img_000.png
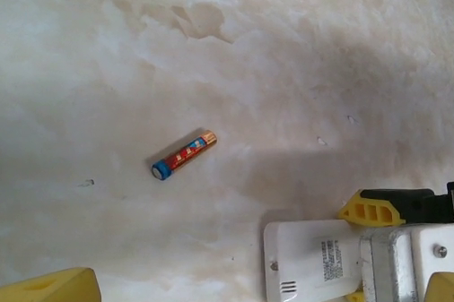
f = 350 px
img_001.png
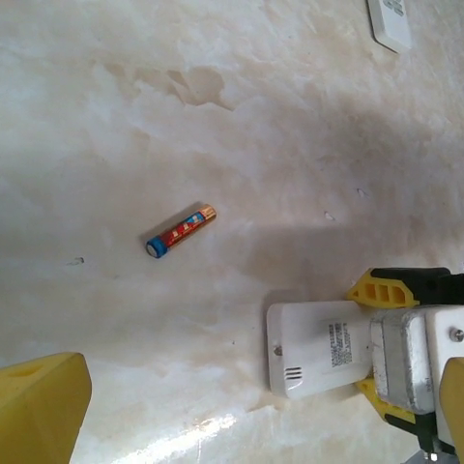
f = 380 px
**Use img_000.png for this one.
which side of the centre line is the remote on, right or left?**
right

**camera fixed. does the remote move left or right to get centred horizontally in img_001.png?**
left

